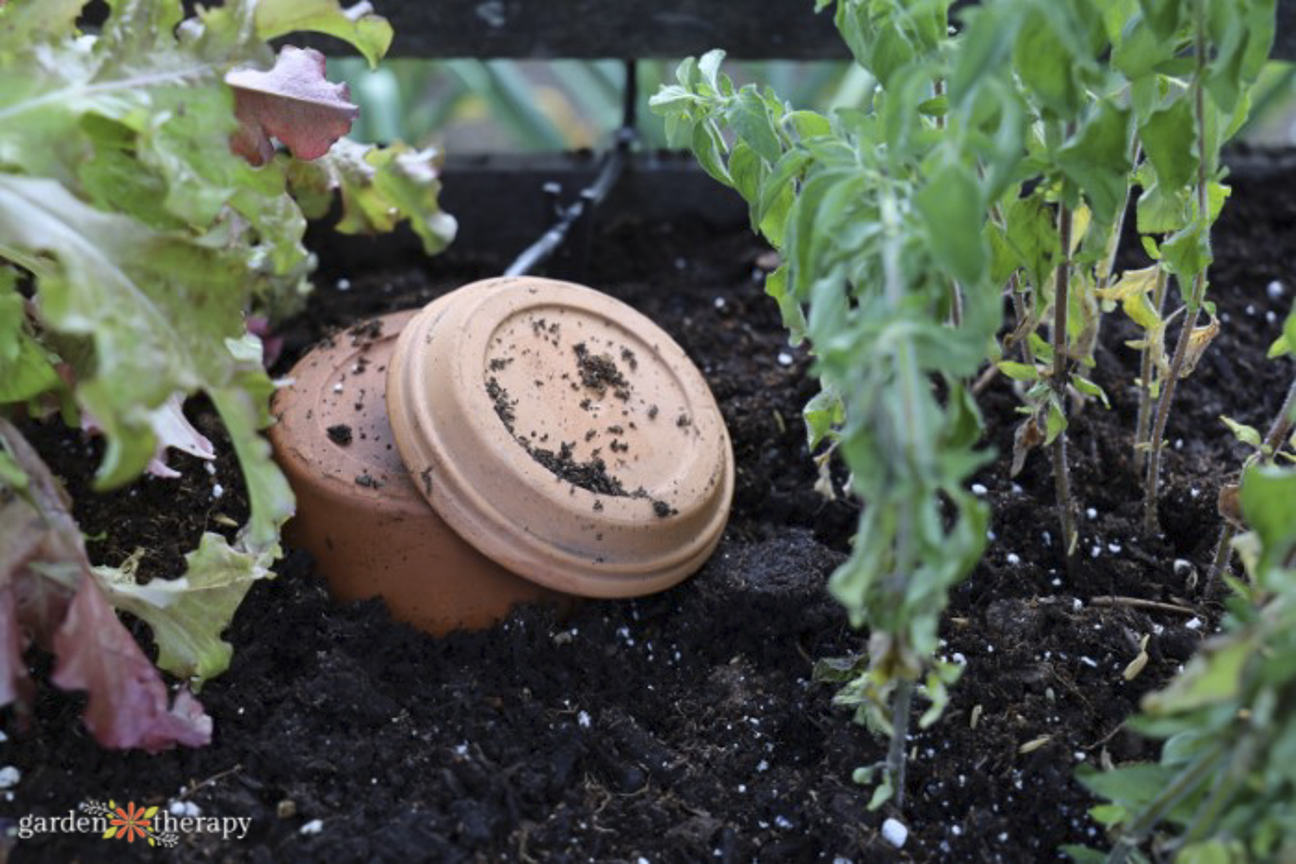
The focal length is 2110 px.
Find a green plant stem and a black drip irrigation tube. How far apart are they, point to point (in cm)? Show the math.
Green plant stem: pixel (1063, 385), depth ≈ 78.7 cm
Black drip irrigation tube: pixel (587, 195), depth ≈ 102.9 cm
Difference in the image plane ≈ 20.9 cm
Depth difference = 102.9 - 78.7 = 24.2 cm
Distance = sqrt(difference in the image plane^2 + depth difference^2) = sqrt(20.9^2 + 24.2^2) = 32.0 cm
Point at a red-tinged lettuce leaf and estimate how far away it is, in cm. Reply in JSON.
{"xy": [121, 681], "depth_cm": 70.0}
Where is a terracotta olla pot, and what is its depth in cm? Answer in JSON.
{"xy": [504, 456], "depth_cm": 79.3}
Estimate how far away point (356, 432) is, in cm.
82.7
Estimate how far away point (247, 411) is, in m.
0.670
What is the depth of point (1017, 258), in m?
0.721
